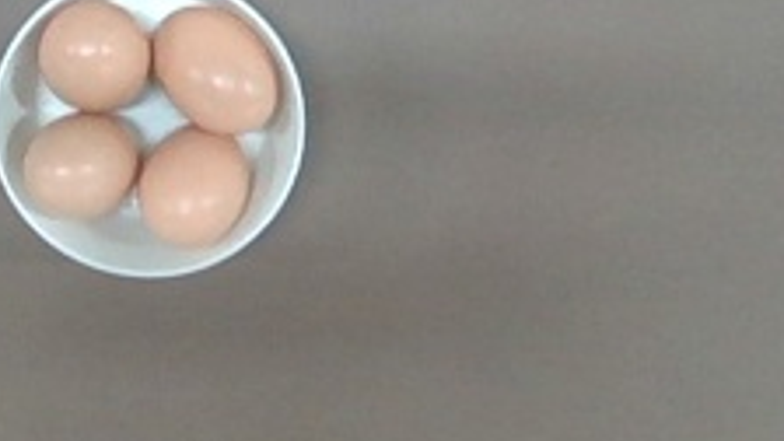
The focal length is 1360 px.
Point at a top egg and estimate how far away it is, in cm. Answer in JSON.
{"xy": [96, 57], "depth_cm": 50.2}
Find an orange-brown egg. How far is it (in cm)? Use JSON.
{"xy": [78, 169], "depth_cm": 51.3}
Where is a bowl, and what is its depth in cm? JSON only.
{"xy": [117, 246], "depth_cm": 52.7}
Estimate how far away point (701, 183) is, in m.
0.568
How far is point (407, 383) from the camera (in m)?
0.583
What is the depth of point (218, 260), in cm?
52.5
